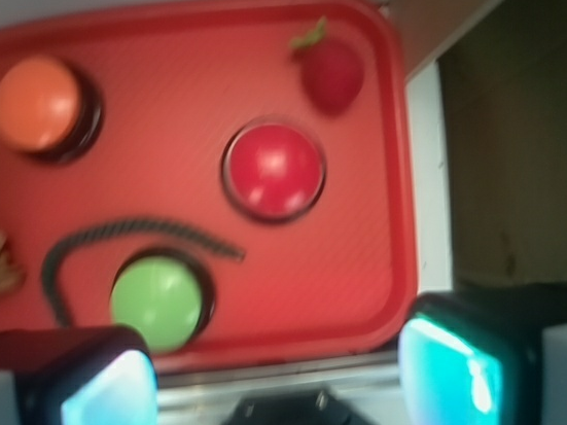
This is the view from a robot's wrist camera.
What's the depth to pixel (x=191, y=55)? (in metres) 0.285 m.
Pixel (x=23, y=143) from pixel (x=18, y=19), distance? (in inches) Around 4.4 in, point to point.
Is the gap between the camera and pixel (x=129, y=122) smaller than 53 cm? Yes.
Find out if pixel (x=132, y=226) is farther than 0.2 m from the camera Yes.
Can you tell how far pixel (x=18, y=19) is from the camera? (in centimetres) Pixel (x=18, y=19) sits about 25.8 cm away.
